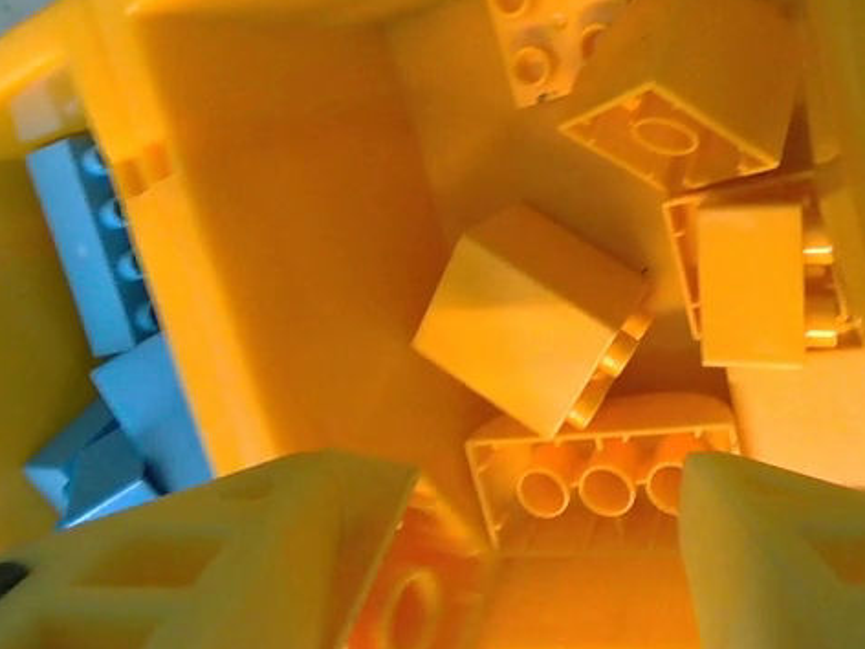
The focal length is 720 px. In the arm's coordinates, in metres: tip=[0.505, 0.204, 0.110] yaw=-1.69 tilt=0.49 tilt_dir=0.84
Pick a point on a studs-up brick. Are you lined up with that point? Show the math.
Studs-up brick: at (554, 0)
Going straight down, the gripper lands at: (624, 339)
Offset right in the picture ≈ -0.020 m
Offset up in the picture ≈ 0.069 m
Picture right, in the arm's axes = (cos(yaw), sin(yaw)) = (cos(-1.69), sin(-1.69)) = (-0.119, -0.993)
Picture up, in the arm's axes = (-sin(yaw), cos(yaw)) = (0.993, -0.119)
Move = offset right × picture right + offset up × picture up = -0.020 × (-0.119, -0.993) + 0.069 × (0.993, -0.119) = (0.071, 0.012) m
Goal = tip + move = (0.505, 0.204) + (0.071, 0.012) = (0.576, 0.216) m
Length of the move = √(0.071² + 0.012²) = 0.072 m
Lined up (within 0.02 m)? 0.072 ≥ 0.02, so no
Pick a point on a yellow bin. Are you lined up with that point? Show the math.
Yellow bin: at (284, 74)
Going straight down, the gripper lands at: (624, 339)
Offset right in the picture ≈ -0.068 m
Offset up in the picture ≈ 0.054 m
Picture right, in the arm's axes = (cos(yaw), sin(yaw)) = (cos(-1.69), sin(-1.69)) = (-0.119, -0.993)
Picture up, in the arm's axes = (-sin(yaw), cos(yaw)) = (0.993, -0.119)
Move = offset right × picture right + offset up × picture up = -0.068 × (-0.119, -0.993) + 0.054 × (0.993, -0.119) = (0.062, 0.061) m
Goal = tip + move = (0.505, 0.204) + (0.062, 0.061) = (0.567, 0.265) m
Length of the move = √(0.062² + 0.061²) = 0.087 m
Lined up (within 0.02 m)? 0.087 ≥ 0.02, so no
